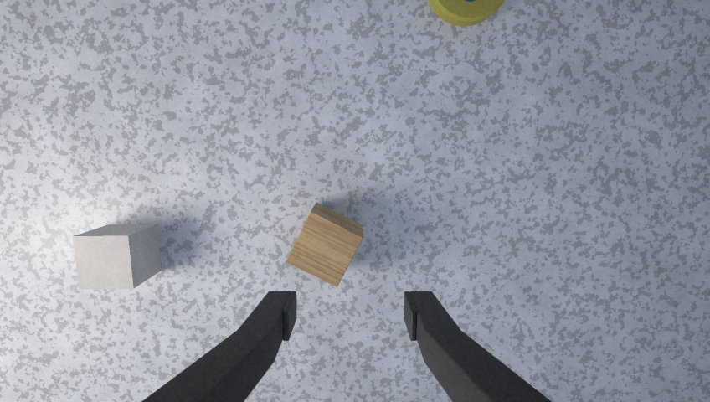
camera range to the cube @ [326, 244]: 39.2 centimetres
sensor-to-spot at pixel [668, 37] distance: 42.2 centimetres
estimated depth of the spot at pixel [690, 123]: 43.7 centimetres
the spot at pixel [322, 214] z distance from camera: 39.7 centimetres
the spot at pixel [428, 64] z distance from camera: 42.5 centimetres
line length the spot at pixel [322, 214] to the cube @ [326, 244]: 3.2 centimetres
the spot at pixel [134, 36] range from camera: 41.9 centimetres
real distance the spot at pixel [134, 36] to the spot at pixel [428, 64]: 33.2 centimetres
